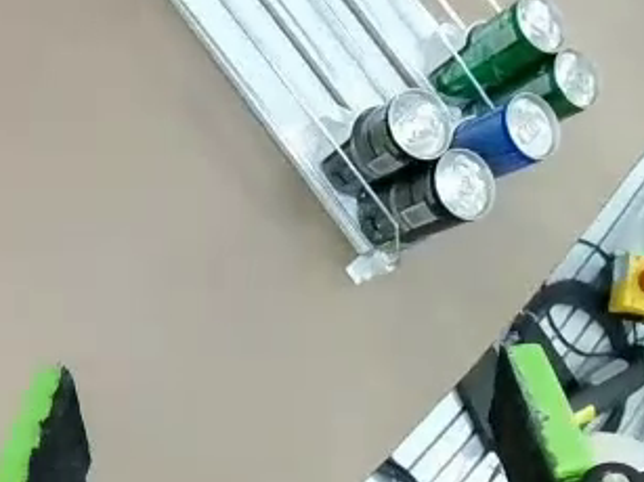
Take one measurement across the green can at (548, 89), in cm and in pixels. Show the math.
Physical size ≈ 4.4 cm
Edges: (537, 72), (568, 118)
Apparent size = √((568 - 537)² + (118 - 72)²) = 55 px
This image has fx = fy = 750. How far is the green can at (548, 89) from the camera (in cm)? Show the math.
Distance = focal length · physical size / apparent size = 750 · 4.4 / 55 = 60.0 cm
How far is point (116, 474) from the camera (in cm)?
51.2
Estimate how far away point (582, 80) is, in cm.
56.7
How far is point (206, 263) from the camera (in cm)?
57.4
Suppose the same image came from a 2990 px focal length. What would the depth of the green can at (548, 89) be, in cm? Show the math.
Distance = focal length · physical size / apparent size = 2990 · 4.4 / 55 = 239.2 cm
